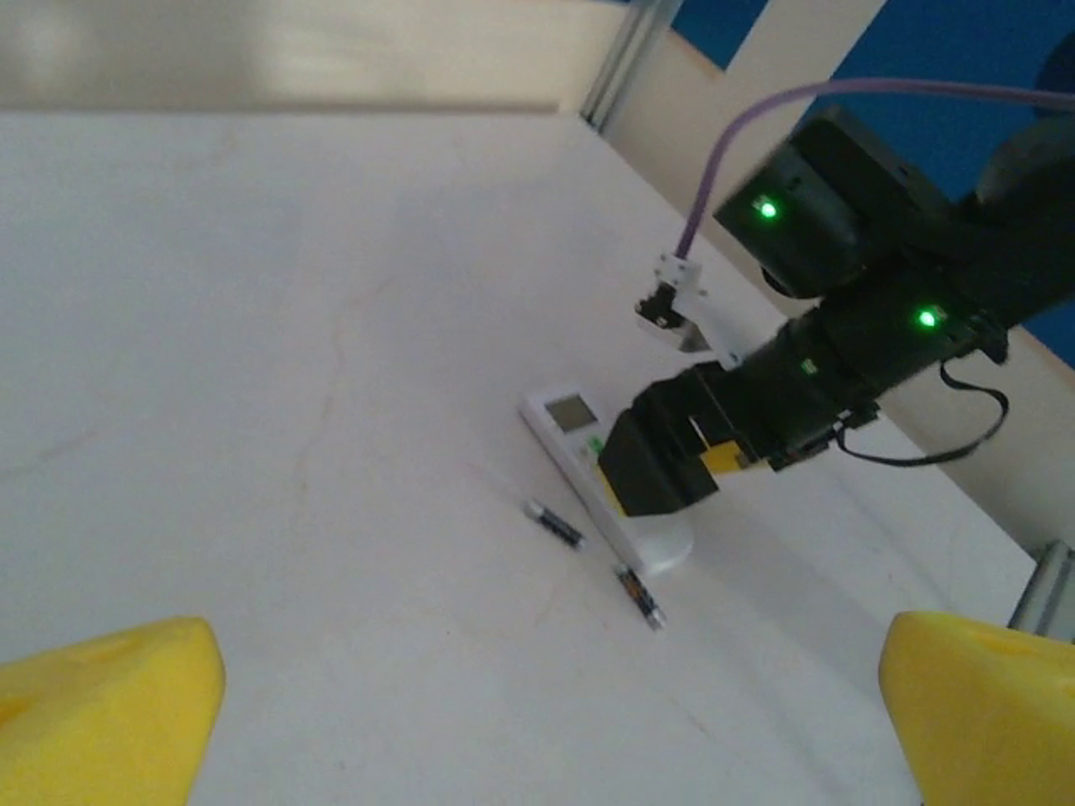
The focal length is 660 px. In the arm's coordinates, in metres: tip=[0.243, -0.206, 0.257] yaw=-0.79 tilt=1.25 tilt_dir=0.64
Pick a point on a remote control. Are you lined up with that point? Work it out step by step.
Remote control: pixel (573, 429)
Where the gripper would land if it went straight down: below the image
Error right in the image ~ 0.115 m
Error up in the image ~ 0.267 m
Image right, in the arm's axes = (cos(yaw), sin(yaw)) = (cos(-0.79), sin(-0.79)) = (0.704, -0.710)
Image up, in the arm's axes = (-sin(yaw), cos(yaw)) = (0.710, 0.704)
Move = error right * image right + error up * image up = 0.115 * (0.704, -0.710) + 0.267 * (0.710, 0.704) = (0.271, 0.106) m
New position = tip + move = (0.243, -0.206) + (0.271, 0.106) = (0.514, -0.100) m
Length of the move = sqrt(0.271**2 + 0.106**2) = 0.291 m
Lined up (within 0.02 m)? 0.291 >= 0.02, so no
